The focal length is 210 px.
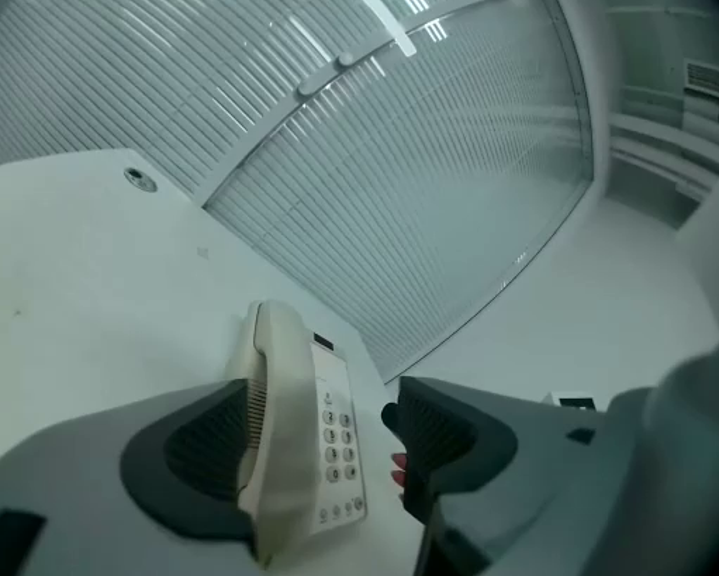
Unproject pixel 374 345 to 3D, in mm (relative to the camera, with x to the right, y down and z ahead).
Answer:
(67, 241, 879)

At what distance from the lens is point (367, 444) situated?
1.047 feet

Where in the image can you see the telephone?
[298, 445]

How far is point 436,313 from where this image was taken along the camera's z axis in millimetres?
905

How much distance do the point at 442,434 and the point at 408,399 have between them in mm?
22

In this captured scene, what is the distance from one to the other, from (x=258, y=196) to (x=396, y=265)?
1.491 ft

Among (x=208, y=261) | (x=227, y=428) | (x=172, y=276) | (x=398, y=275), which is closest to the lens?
(x=227, y=428)

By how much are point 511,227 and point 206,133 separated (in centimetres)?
107.1

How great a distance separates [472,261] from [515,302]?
38.0cm

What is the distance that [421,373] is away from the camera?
3.350ft

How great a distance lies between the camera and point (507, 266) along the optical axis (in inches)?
36.39

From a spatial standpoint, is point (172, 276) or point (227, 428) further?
point (172, 276)

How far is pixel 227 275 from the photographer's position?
31.3 cm

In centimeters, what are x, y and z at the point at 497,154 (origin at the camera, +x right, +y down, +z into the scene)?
(47.5, -43.4, 58.6)

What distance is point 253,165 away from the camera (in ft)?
1.28

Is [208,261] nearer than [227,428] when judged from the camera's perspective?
No

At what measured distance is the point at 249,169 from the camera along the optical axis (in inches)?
15.39

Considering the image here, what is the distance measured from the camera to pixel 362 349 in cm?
66.2
